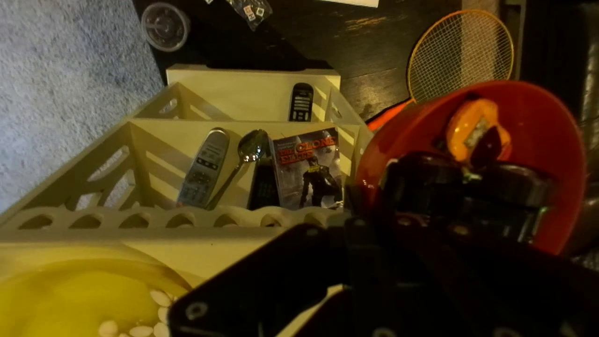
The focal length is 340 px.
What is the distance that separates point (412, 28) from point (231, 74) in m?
0.500

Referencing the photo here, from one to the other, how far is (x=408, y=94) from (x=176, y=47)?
0.640m

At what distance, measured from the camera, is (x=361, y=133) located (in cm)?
57.9

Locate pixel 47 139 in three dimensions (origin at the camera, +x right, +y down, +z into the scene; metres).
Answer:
(-1.041, -0.130, 1.402)

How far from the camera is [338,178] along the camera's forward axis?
584 millimetres

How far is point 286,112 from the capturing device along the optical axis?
903mm

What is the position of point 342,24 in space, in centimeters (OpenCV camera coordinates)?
(10.7, -38.7, 90.6)

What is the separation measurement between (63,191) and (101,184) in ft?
0.273

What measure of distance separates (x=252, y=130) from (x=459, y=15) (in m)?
0.720

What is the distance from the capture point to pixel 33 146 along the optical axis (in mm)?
1411

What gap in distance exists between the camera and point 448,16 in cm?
91.6

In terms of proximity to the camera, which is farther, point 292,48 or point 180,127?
point 292,48

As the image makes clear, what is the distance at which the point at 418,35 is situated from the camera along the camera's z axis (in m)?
0.933

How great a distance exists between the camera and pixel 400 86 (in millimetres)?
990

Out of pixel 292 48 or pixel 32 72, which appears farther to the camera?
pixel 32 72

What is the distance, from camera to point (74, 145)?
1421 millimetres

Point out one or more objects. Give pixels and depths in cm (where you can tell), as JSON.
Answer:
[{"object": "bowl", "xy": [552, 126]}, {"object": "book", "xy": [309, 173], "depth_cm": 56.3}]

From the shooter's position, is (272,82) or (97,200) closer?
(97,200)
